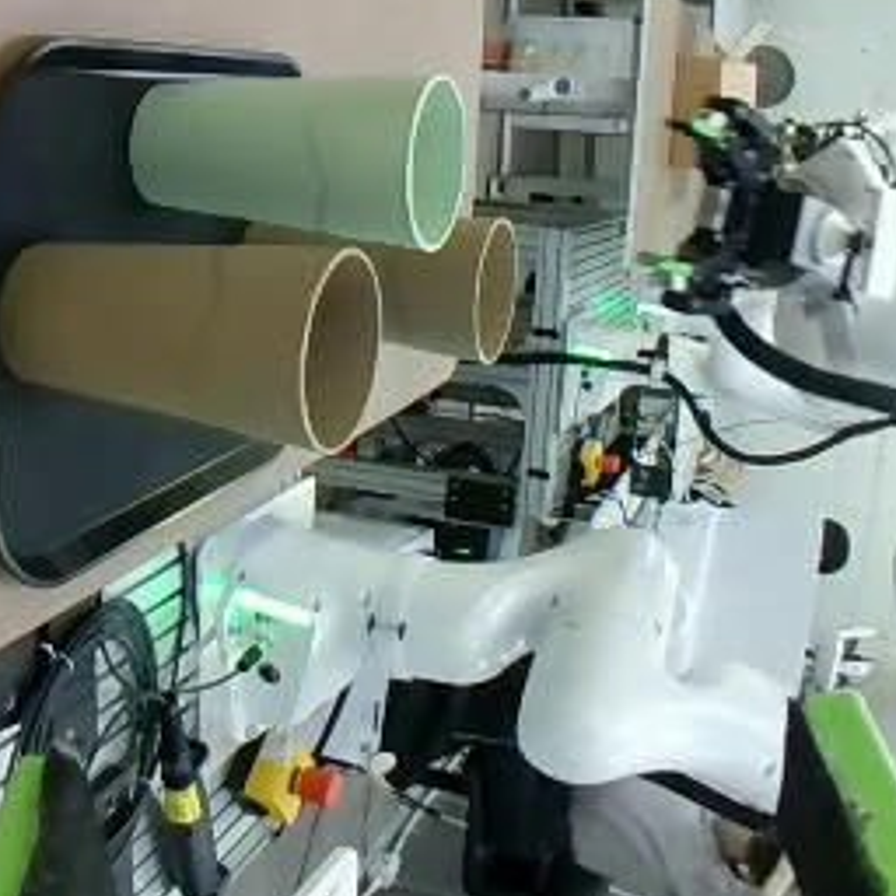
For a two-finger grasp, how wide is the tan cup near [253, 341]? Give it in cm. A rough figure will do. roughly 7 cm
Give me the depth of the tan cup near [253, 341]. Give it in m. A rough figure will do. roughly 0.50 m
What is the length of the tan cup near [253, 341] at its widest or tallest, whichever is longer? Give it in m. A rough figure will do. roughly 0.17 m
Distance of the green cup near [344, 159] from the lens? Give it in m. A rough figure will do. roughly 0.59 m
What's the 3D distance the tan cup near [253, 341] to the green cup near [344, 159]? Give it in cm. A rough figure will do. roughly 13 cm
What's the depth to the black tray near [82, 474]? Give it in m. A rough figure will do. roughly 0.64 m
